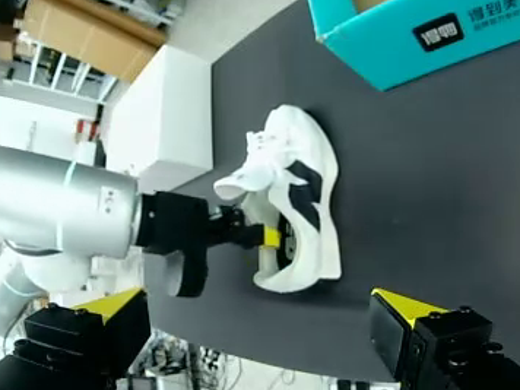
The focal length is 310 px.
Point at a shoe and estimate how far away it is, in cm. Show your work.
Location: (289, 168)
Opposite edges: (258, 133), (321, 278)
Size in the image = √((321 − 258)² + (278 − 133)²) = 158 px
Real size ≈ 23.0 cm
Distance = focal length × real size ÷ size in the image = 310 × 23.0 ÷ 158 = 45.1 cm
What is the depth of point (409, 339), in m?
0.078
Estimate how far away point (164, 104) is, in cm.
63.2
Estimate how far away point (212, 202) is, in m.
0.676
